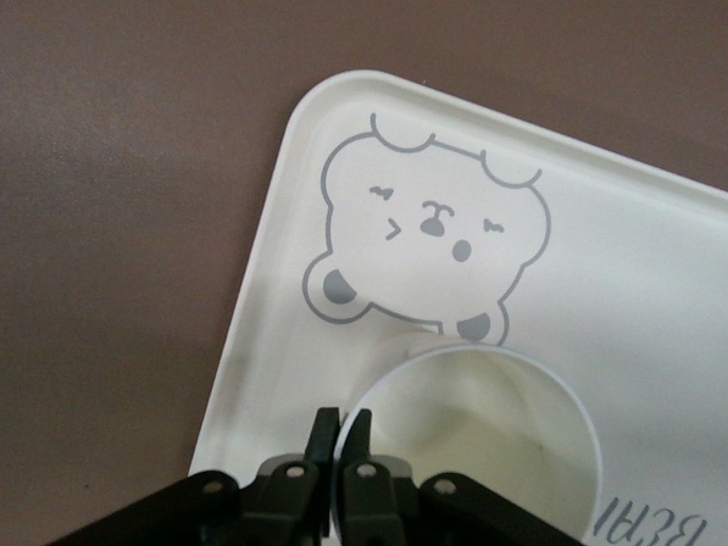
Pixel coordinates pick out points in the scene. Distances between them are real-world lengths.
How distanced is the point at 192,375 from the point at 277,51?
14.4 centimetres

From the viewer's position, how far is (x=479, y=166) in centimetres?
20.5

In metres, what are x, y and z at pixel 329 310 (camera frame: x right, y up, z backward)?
(-0.015, -0.016, -0.206)

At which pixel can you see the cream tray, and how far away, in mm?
(661, 258), 215 mm

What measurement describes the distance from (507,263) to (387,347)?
66mm

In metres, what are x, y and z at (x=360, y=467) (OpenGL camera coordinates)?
(-0.001, -0.050, -0.121)

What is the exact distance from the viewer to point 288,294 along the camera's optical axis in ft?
0.670

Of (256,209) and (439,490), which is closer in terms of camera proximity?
(439,490)

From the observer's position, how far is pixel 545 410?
180 millimetres

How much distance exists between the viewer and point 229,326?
20.7 cm

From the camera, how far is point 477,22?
0.204 metres

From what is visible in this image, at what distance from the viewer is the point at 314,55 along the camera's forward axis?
200 millimetres

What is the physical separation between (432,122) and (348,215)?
0.053m

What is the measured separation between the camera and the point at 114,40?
7.65 inches

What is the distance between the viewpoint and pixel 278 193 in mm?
195

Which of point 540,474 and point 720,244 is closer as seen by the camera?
point 540,474

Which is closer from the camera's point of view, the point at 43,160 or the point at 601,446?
the point at 43,160

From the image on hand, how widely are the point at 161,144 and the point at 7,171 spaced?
0.063m
